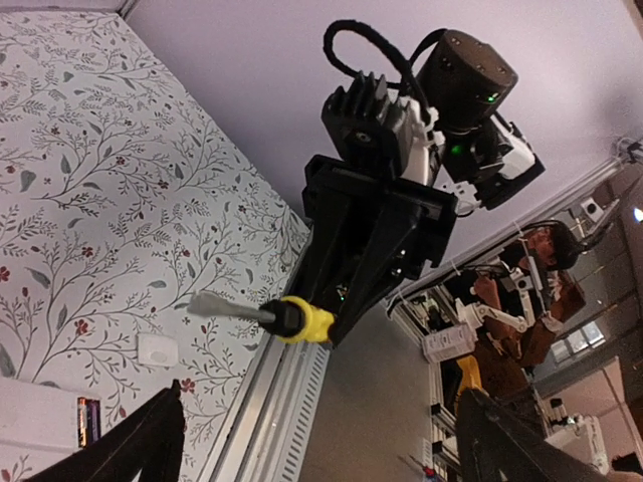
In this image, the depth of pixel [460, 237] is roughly 75.8 cm.
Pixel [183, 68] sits 69.3 cm from the camera.
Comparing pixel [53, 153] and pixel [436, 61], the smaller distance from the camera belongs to pixel [436, 61].
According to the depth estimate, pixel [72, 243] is 30.7 cm from the camera.
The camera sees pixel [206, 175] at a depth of 56.7 cm.
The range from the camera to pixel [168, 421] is 8.2 cm.
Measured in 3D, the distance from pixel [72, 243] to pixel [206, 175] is 29.3 cm.
